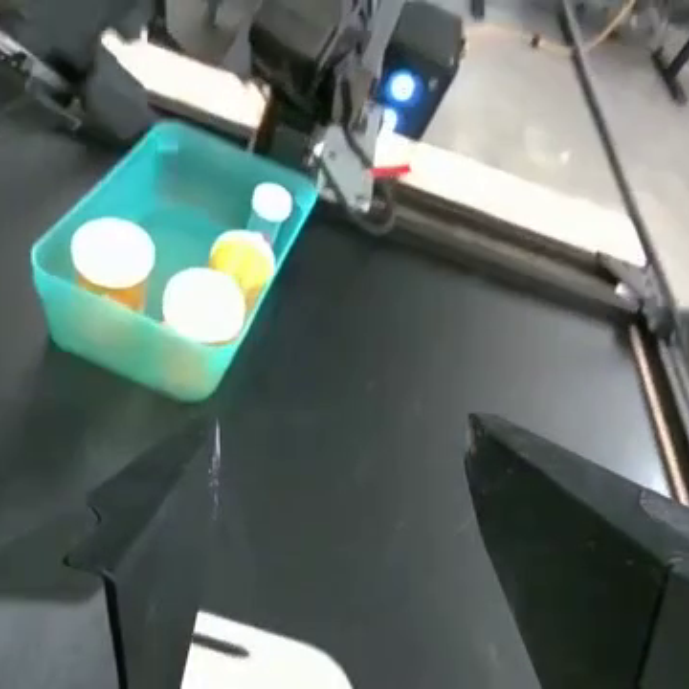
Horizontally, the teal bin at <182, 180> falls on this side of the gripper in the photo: left
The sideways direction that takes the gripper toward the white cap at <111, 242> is left.
